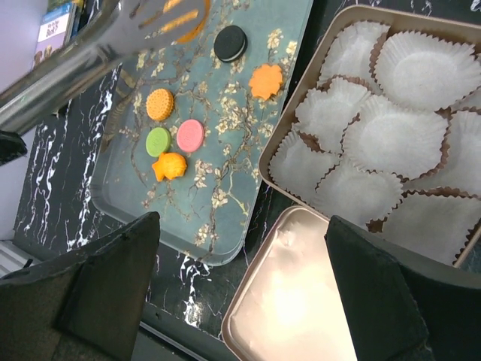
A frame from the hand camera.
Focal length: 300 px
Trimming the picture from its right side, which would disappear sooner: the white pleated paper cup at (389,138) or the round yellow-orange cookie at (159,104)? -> the white pleated paper cup
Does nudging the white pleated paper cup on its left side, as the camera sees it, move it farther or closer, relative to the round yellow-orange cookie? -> farther
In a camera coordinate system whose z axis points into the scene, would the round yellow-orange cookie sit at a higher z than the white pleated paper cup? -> yes
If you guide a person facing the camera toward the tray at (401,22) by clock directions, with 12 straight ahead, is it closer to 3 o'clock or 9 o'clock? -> 9 o'clock
